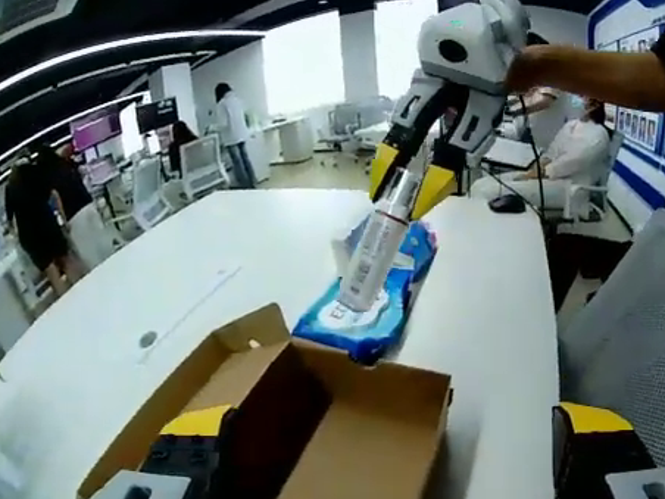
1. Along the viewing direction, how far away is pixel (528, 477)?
About 18.1 centimetres.
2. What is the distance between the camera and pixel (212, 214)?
About 97.8 centimetres.
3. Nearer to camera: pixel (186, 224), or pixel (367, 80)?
Pixel (186, 224).
